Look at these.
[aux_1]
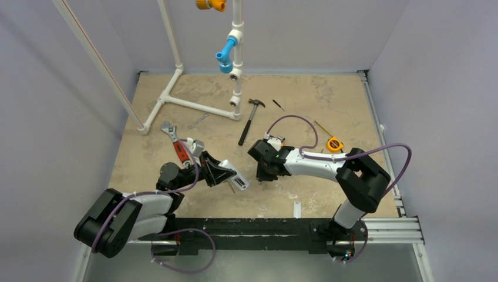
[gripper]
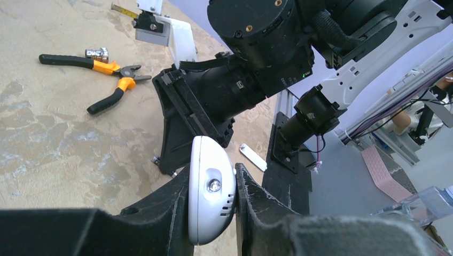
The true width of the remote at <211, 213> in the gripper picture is 1.9cm.
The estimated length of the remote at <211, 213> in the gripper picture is 4.1cm.
